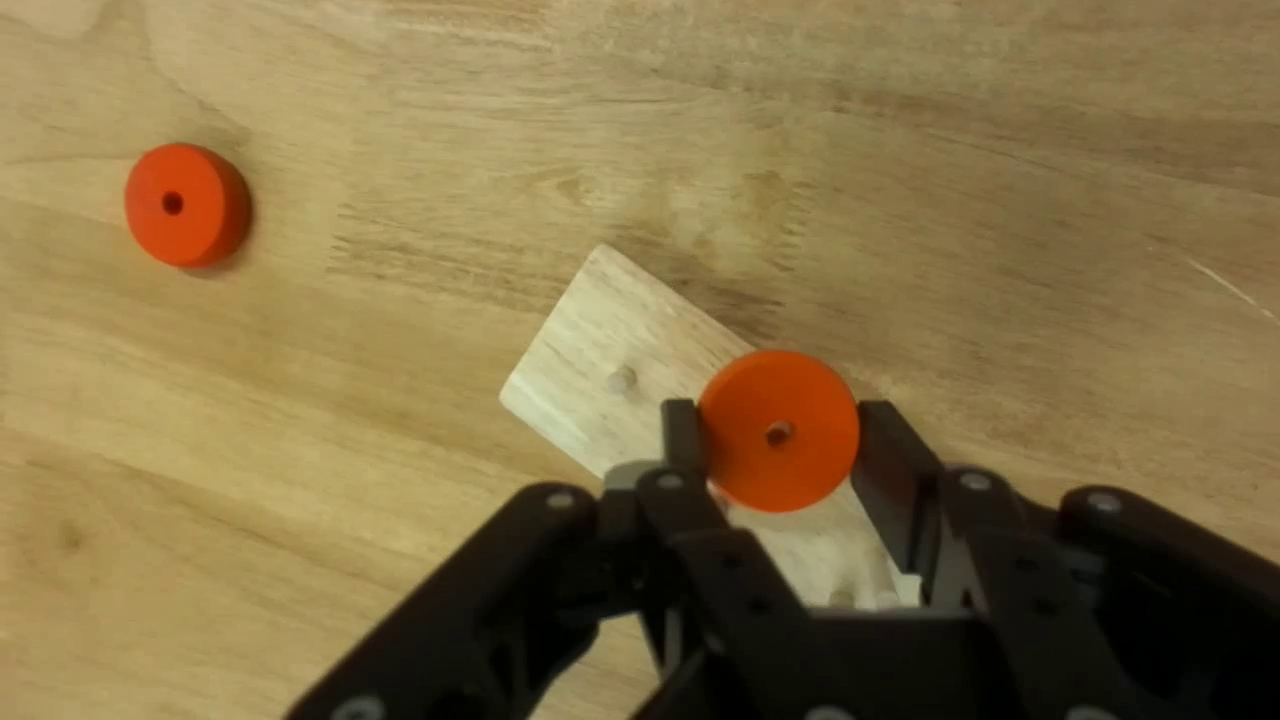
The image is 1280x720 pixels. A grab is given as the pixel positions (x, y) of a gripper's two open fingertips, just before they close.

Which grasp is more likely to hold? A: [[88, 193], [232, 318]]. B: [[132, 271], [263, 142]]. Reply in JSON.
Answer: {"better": "B", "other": "slips"}

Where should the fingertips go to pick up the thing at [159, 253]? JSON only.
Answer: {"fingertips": [[186, 301], [206, 112]]}

